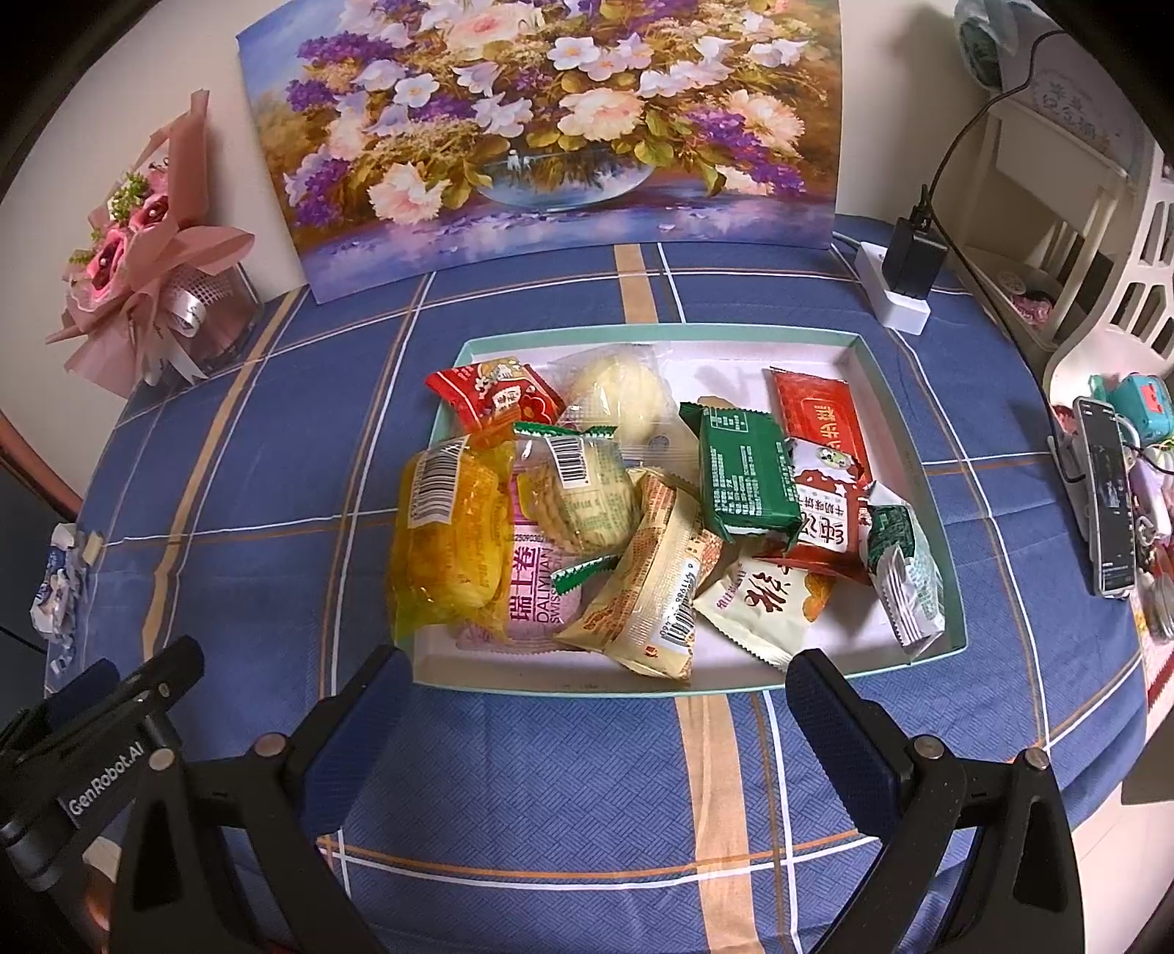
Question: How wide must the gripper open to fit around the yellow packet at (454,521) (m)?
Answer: Around 0.053 metres, I'd say.

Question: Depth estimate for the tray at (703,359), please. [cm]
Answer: Roughly 30.4 centimetres from the viewpoint.

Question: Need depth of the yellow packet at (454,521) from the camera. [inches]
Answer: Close to 7.2 inches.

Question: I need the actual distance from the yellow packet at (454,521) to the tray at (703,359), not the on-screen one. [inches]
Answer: I'd say 8.5 inches.

